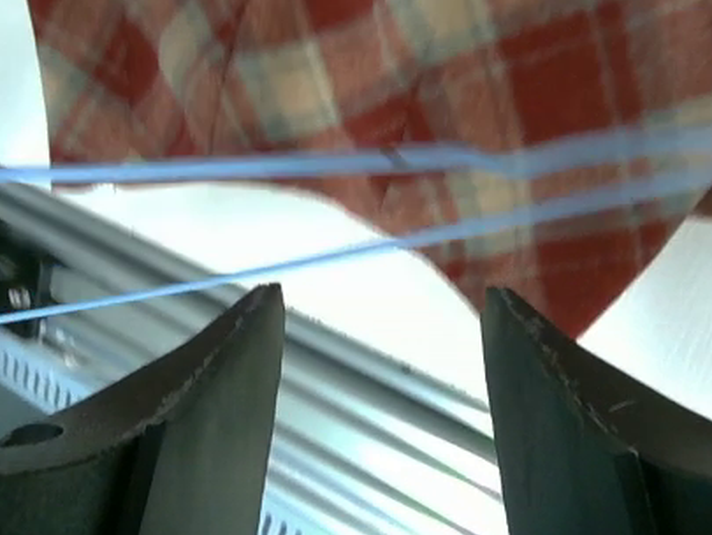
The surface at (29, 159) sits 0.476 meters from the camera.
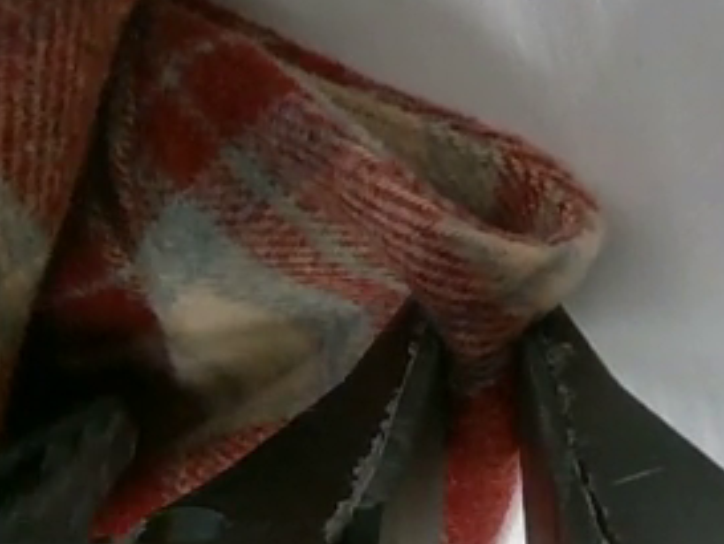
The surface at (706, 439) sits 0.152 meters from the camera.
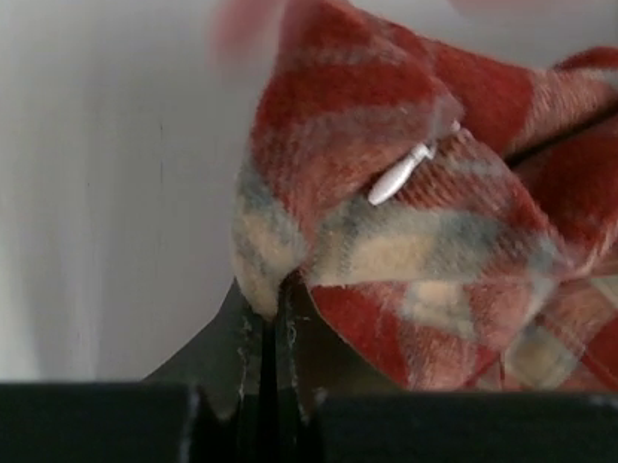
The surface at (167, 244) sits 0.366 meters from the camera.
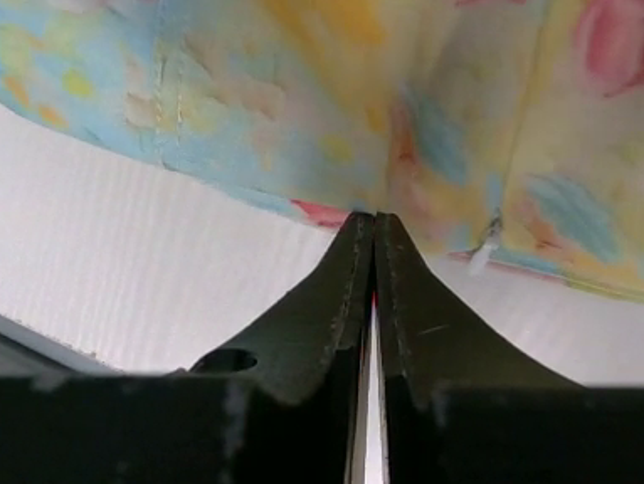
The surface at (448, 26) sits 0.154 meters from the camera.
